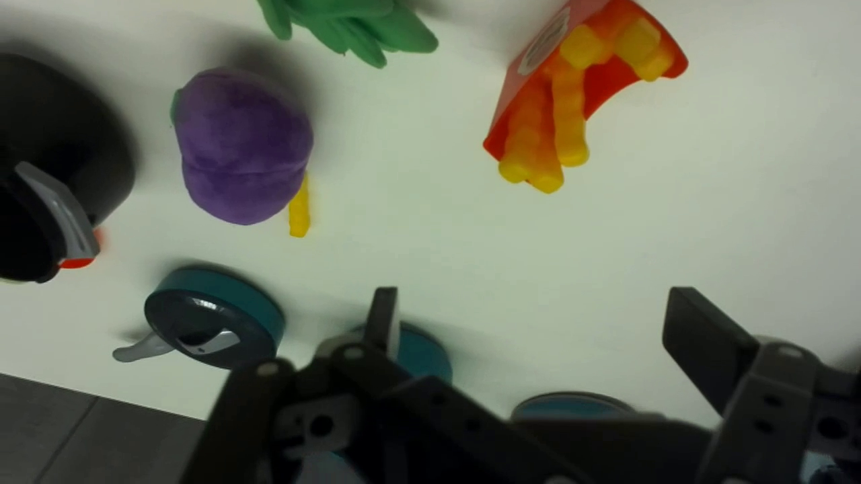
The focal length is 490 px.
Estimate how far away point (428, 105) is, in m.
0.26
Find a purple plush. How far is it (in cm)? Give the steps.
Position in the image: (243, 144)
Edges: (232, 71), (260, 222)
Size in the image = sqrt((260 - 232)^2 + (222 - 71)^2) = 154 px
Real size: about 7.8 cm
Distance from the camera = focal length * real size / size in the image = 490 * 7.8 / 154 = 24.8 cm
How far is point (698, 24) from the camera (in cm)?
21.6
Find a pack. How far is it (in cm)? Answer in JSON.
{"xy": [606, 85], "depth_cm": 19.0}
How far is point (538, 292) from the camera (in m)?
0.36
